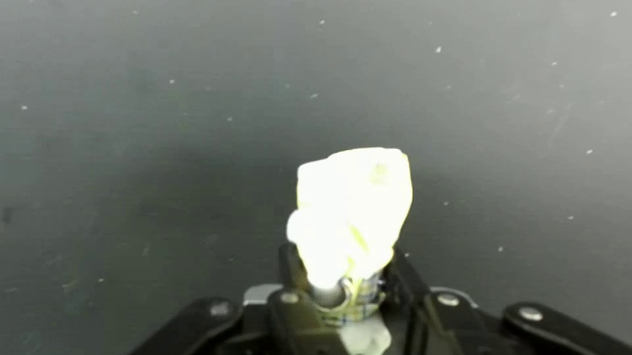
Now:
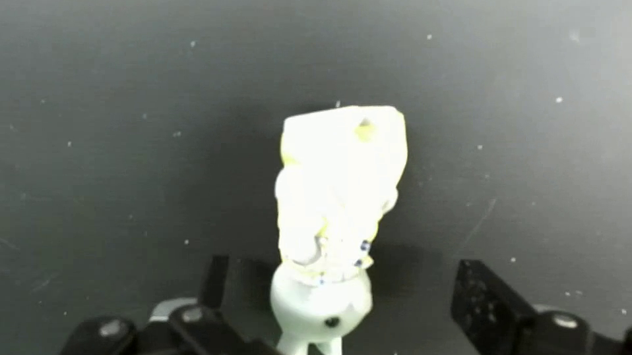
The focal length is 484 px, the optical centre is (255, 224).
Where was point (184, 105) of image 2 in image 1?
[316, 72]
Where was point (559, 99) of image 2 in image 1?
[614, 13]
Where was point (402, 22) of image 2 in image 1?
out of view
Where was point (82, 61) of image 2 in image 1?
[236, 52]
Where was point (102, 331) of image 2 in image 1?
on the gripper
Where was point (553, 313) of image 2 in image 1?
on the gripper
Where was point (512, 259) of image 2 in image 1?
[589, 151]
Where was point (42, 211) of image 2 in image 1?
[210, 178]
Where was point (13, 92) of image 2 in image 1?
[184, 86]
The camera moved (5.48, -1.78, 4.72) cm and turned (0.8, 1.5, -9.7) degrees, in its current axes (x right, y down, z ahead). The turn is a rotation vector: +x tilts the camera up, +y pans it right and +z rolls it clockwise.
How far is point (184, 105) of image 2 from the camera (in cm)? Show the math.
In image 1: (316, 72)
Lens distortion: small
Without the rotation = (316, 72) rotated by (-0.8, -1.5, 9.7) degrees = (327, 91)
Shift in x = 327 − 184 = 143 px
Pixels from centre = 327 − 255 = 72 px
Depth = (focal length × move right − pixels from centre × move ahead) ÷ shift = (484 × 5.48 − 72 × 4.72) ÷ 143 = (2652.32 − 339.84) ÷ 143 = 2312.48 ÷ 143 = 16.2 cm
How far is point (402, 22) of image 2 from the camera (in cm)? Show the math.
In image 1: out of view, so can't triangulate
Depth by eye ≈ 15.0 cm
